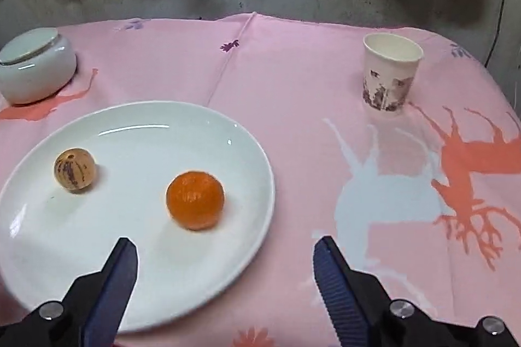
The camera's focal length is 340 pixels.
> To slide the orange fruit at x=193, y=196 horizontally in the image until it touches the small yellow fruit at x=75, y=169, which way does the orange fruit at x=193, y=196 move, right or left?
left
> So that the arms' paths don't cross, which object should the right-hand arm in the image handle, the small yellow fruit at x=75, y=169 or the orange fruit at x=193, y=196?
the orange fruit
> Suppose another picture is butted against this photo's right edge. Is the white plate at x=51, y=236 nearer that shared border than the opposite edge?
no
